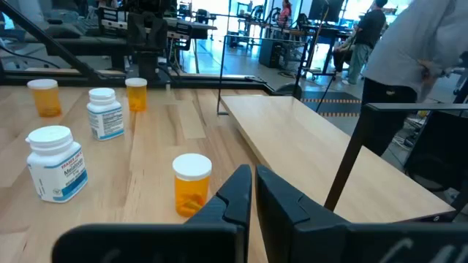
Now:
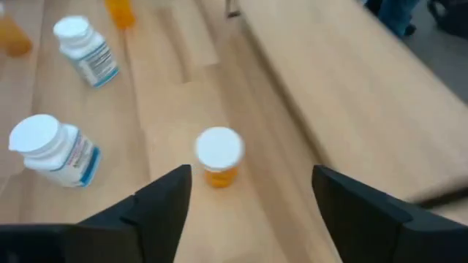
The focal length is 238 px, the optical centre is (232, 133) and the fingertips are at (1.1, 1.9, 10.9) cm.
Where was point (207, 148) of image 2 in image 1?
[182, 163]
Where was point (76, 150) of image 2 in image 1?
[72, 160]
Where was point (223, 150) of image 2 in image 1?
[195, 166]
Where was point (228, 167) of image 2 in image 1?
[196, 176]
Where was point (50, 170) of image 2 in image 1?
[44, 166]
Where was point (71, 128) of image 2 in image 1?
[76, 144]
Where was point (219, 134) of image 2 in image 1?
[194, 157]
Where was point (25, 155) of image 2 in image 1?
[33, 148]
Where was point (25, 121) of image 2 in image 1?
[46, 127]
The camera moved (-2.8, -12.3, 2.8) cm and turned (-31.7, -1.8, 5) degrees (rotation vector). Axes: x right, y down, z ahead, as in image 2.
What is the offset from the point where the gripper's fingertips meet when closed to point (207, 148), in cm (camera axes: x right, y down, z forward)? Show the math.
Match in image 1: (182, 163)
Lens distortion: small
Corrected for the turn = (182, 163) rotated by (31.7, 1.8, -5) degrees = (183, 29)
Parallax in y = 29 - 148 = -119 px
Pixels from centre = 29 - 133 = -104 px
Depth = (focal length × move down - pixels from centre × move ahead) / parallax = (238 × (-12.3) - (-104) × 2.8) / (-119) = (-2927.4 - (-291.2)) / (-119) = -2636.2 / (-119) = 22.2 cm
Right of the camera = (x - centre x) × depth / focal length = (207 - 232) × 22.2 / 238 = -2.3 cm
Down from the camera = (y - centre y) × depth / focal length = (148 - 133) × 22.2 / 238 = 1.4 cm
Offset = (right, down, depth) - fingertips = (-2.3, 1.4, 22.2) - (1.1, 1.9, 10.9) = (-3.4, -0.5, 11.3) cm
Between the fingers? no
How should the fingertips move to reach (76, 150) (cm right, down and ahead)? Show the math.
Match in image 1: (72, 160)
Lens distortion: small
Corrected for the turn = (72, 160) rotated by (31.7, 1.8, -5) degrees = (68, 37)
Parallax in y = 37 - 150 = -113 px
Pixels from centre = 37 - 133 = -96 px
Depth = (focal length × move down - pixels from centre × move ahead) / parallax = (238 × (-12.3) - (-96) × 2.8) / (-113) = (-2927.4 - (-268.8)) / (-113) = -2658.6 / (-113) = 23.5 cm
Right of the camera ≈ -15.6 cm
Down from the camera ≈ 1.7 cm
Offset = (right, down, depth) - fingertips = (-15.6, 1.7, 23.5) - (1.1, 1.9, 10.9) = (-16.7, -0.2, 12.6) cm
Between the fingers? no
